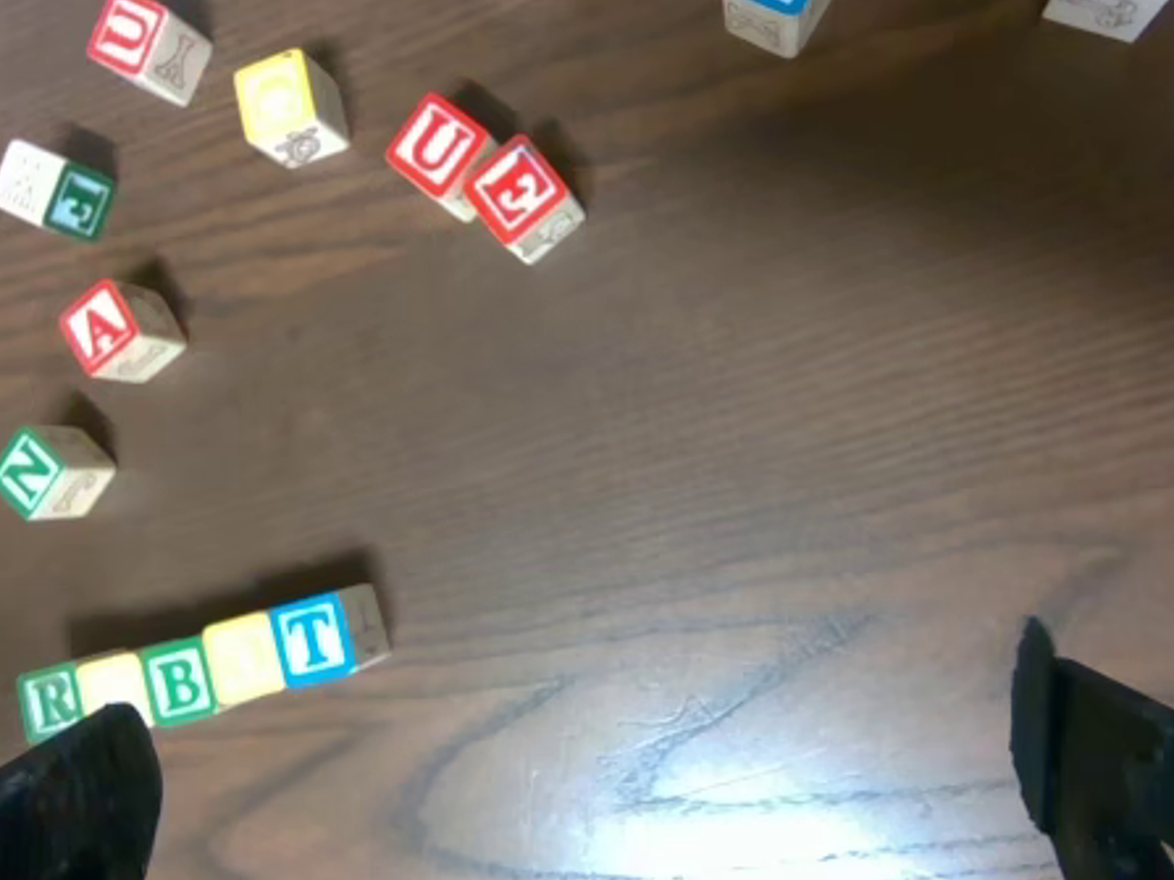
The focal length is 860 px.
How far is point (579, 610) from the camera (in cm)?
32.2
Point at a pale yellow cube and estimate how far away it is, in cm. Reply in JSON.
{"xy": [245, 668], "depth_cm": 31.6}
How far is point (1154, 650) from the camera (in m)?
0.276
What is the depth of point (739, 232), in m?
0.312
